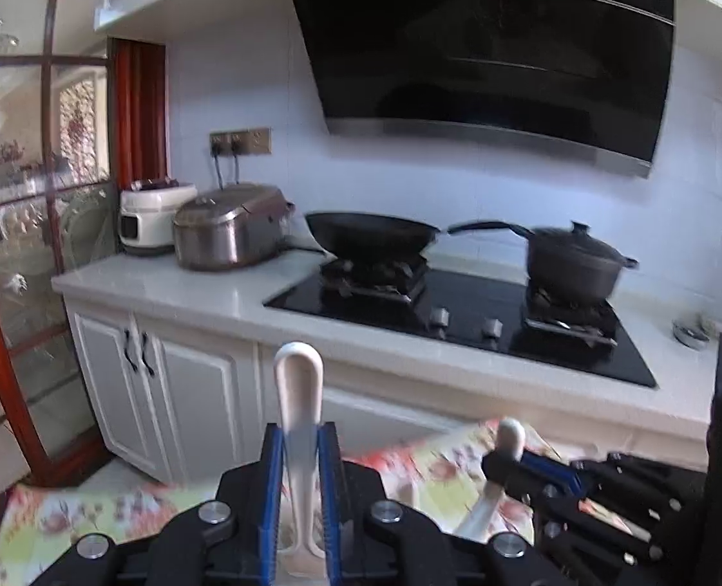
Q1. depth of the point at (169, 72)
(in inches)
A1. Roughly 50.4 in.

Q2. Locate a wok and estimate the distance from the camera (inches).
A2. (371, 235), 31.4 in

Q3. Give a pixel on a lidded pot, and its distance along the optical axis in inches.
A3. (574, 264), 27.6 in

Q4. From the camera, how far is the white kitchen counter at pixel (187, 296)? (in inches)
A4. Roughly 33.0 in.

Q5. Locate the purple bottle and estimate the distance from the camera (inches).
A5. I can't spot any purple bottle.

